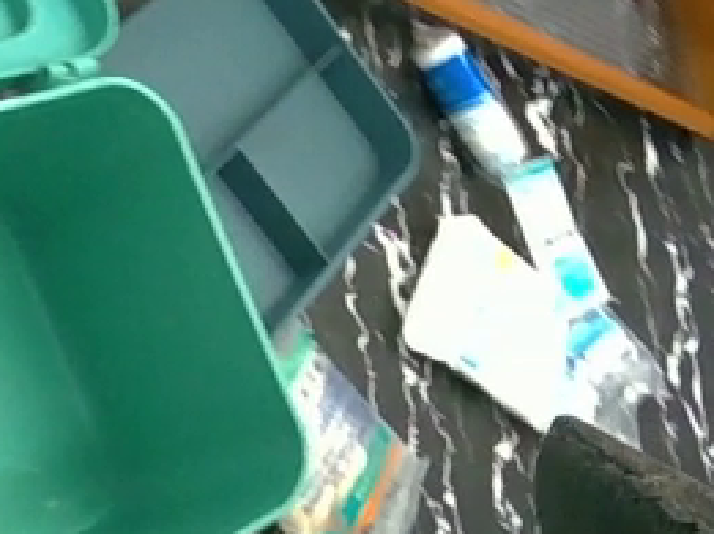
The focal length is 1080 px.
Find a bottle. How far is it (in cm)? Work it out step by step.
Location: (452, 72)
Edges: (425, 28), (510, 169)
Span in the image = sqrt((510 - 425)^2 + (169 - 28)^2) = 165 px
True span ≈ 9.9 cm
Distance = focal length * true span / span in the image = 1080 * 9.9 / 165 = 64.8 cm
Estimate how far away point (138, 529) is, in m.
0.40
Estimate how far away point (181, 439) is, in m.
0.41
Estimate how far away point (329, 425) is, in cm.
50.7
